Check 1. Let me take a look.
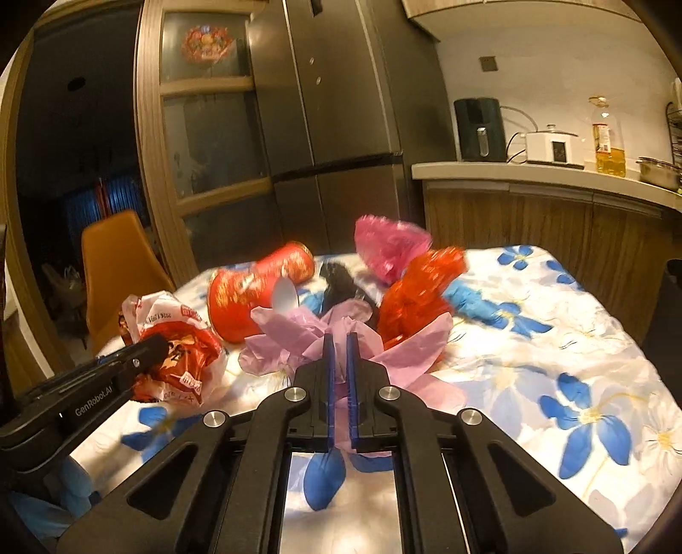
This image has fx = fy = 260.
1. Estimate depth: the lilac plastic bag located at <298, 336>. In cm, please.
13.5
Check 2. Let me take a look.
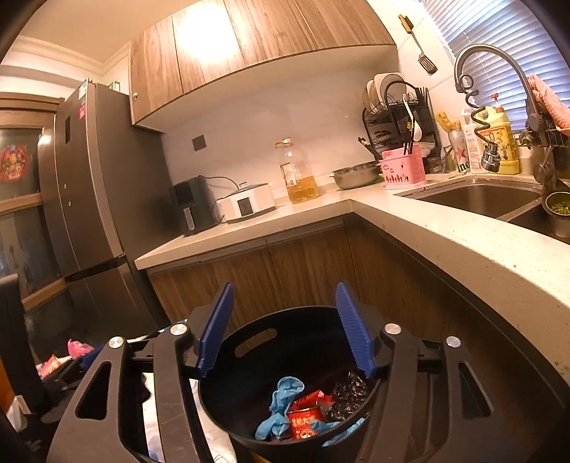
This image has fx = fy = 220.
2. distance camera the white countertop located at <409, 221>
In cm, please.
30.3
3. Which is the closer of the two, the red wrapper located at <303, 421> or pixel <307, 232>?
red wrapper located at <303, 421>
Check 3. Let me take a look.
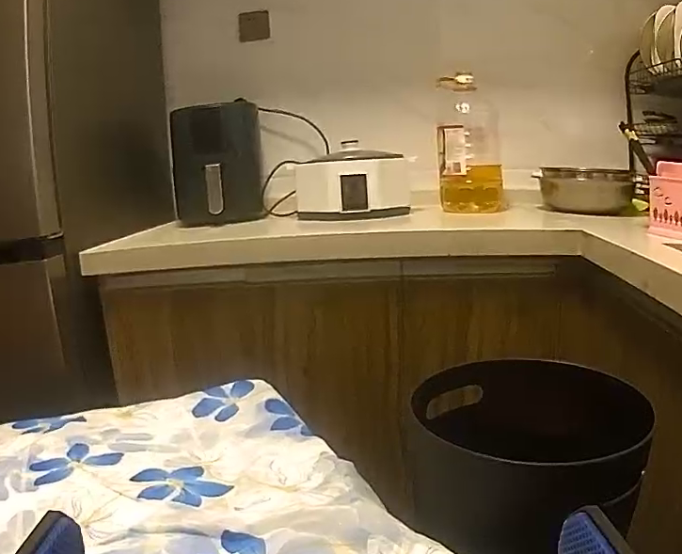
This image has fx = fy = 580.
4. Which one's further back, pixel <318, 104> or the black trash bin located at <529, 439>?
pixel <318, 104>
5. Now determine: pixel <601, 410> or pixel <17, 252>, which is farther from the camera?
pixel <17, 252>
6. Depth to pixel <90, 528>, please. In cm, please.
42.1
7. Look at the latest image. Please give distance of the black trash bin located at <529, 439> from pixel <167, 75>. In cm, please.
144.1
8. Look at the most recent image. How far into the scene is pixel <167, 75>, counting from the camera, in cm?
158.4
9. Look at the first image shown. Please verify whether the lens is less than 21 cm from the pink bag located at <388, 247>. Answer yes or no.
No
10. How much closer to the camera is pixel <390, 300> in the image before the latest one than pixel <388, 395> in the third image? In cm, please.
54.1
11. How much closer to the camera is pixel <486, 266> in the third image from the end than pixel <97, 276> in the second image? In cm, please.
37.7
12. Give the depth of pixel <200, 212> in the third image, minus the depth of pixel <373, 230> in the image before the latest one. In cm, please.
72.0
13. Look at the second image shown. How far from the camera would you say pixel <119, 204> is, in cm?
83.4
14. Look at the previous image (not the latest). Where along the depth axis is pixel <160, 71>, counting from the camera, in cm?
85.0
